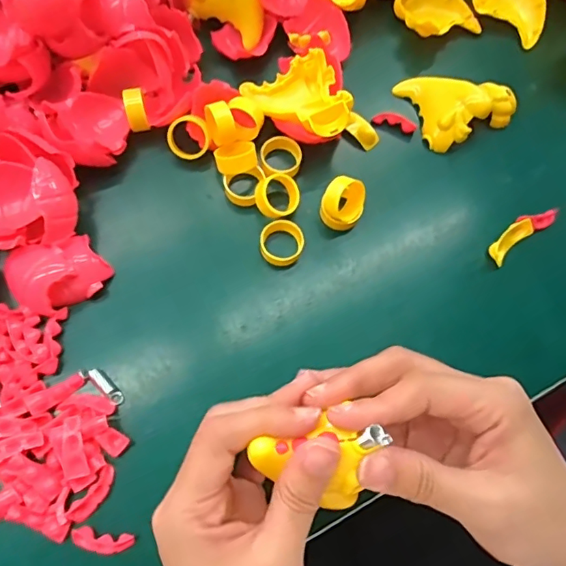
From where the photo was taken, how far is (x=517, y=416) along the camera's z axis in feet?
0.693

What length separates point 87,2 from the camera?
0.951ft

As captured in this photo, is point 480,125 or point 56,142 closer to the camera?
point 56,142

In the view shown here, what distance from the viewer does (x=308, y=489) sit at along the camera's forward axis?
7.87 inches

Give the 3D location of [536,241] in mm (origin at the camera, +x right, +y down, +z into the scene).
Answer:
(160, -26, 320)

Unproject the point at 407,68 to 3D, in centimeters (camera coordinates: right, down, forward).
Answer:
(9.1, -15.6, 36.9)

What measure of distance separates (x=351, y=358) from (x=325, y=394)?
3.35 inches

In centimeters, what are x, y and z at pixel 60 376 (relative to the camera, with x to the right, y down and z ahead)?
(-12.2, 5.1, 27.8)

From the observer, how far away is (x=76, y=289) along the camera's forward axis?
0.913ft

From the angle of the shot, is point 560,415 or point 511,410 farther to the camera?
point 560,415

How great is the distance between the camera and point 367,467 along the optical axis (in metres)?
0.203

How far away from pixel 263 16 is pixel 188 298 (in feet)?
0.647

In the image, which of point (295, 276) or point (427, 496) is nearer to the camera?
point (427, 496)

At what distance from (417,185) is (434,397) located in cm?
16.6

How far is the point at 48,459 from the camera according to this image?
0.258m

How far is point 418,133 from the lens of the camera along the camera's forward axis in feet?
1.111

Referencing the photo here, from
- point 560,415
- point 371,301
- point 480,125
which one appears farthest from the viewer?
point 560,415

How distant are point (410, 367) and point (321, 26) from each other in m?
0.243

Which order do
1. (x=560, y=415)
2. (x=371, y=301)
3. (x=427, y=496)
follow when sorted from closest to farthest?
(x=427, y=496)
(x=371, y=301)
(x=560, y=415)

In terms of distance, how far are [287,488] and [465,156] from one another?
25.0 cm

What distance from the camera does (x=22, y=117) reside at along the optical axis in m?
0.306

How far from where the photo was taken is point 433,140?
13.05 inches

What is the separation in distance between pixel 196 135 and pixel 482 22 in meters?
0.226
